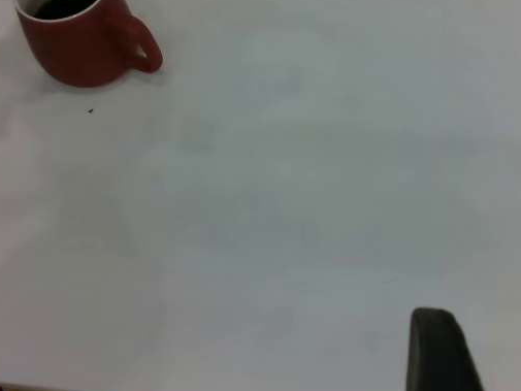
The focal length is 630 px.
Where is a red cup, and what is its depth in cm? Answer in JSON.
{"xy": [87, 47], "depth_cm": 48.1}
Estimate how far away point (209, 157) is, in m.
0.49
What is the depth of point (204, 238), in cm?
45.8
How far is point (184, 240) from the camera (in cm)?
45.7
